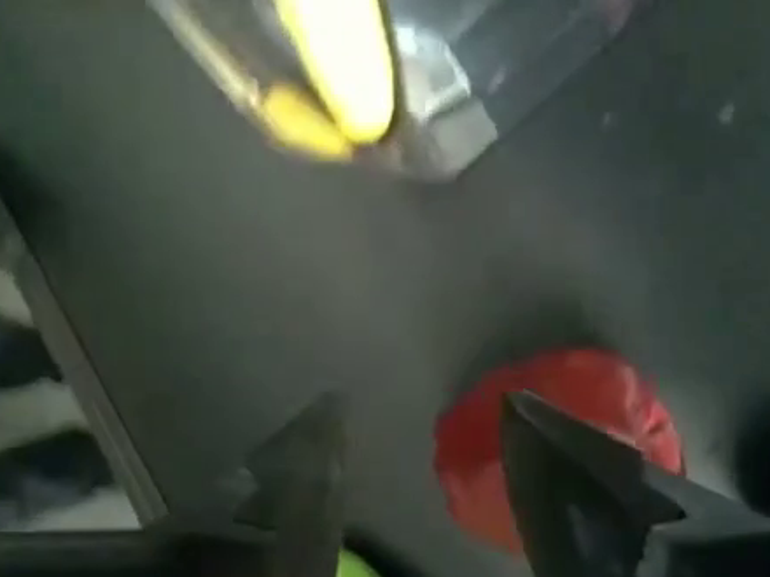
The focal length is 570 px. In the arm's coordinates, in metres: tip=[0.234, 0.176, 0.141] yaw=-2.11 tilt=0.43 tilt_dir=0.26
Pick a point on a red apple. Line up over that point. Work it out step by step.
Red apple: at (574, 389)
Where the gripper would land: (515, 339)
Gap right in the picture ≈ 0.025 m
Gap up in the picture ≈ -0.009 m
Picture right, in the arm's axes = (cos(yaw), sin(yaw)) = (cos(-2.11), sin(-2.11)) = (-0.513, -0.858)
Picture up, in the arm's axes = (-sin(yaw), cos(yaw)) = (0.858, -0.513)
Move = gap right · picture right + gap up · picture up = 0.025 · (-0.513, -0.858) + (-0.009) · (0.858, -0.513) = (-0.021, -0.017) m
Target = tip + move = (0.234, 0.176) + (-0.021, -0.017) = (0.213, 0.159) m
Length of the move = √((-0.021)² + (-0.017)²) = 0.027 m
Already lined up (within 0.02 m)? 0.027 ≥ 0.02, so no
